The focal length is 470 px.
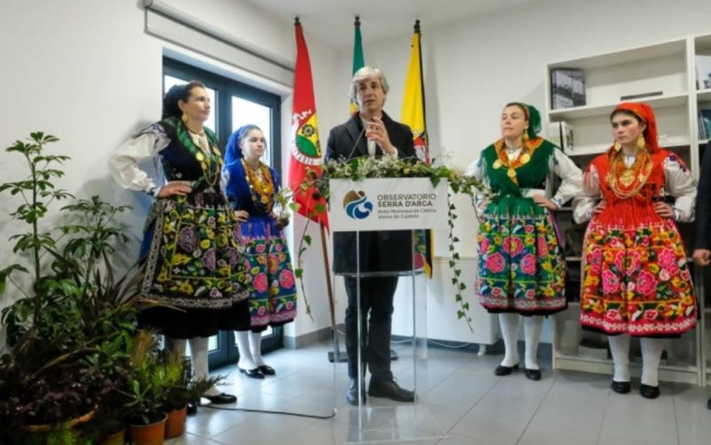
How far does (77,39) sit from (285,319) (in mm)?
1802

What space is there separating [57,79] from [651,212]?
9.60 feet

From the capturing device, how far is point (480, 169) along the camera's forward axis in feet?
9.65

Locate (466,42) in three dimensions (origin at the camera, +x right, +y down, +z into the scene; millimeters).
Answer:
(837, -1362, 3580)

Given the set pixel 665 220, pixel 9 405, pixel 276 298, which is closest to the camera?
pixel 9 405

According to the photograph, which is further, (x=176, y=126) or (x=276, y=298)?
(x=276, y=298)

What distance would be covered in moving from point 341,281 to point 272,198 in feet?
3.18

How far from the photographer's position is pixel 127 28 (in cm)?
245

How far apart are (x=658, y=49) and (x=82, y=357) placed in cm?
336

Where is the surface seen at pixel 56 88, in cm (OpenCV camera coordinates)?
(-135, -60, 213)

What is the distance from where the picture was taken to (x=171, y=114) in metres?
2.32

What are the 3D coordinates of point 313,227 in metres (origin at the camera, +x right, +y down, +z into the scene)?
(-0.33, 0.04, 3.75)

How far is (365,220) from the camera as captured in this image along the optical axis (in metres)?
1.76

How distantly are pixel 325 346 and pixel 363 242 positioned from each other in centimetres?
191

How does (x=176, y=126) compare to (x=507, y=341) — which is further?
(x=507, y=341)

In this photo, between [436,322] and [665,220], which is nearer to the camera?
[665,220]

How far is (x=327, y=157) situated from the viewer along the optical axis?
222 cm

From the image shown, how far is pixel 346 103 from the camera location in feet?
13.5

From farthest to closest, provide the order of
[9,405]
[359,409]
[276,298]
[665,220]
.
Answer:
[276,298], [665,220], [359,409], [9,405]

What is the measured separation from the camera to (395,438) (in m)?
1.87

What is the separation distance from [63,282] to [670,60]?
3.46 m

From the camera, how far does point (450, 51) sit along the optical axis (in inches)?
143

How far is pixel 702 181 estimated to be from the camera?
7.66ft
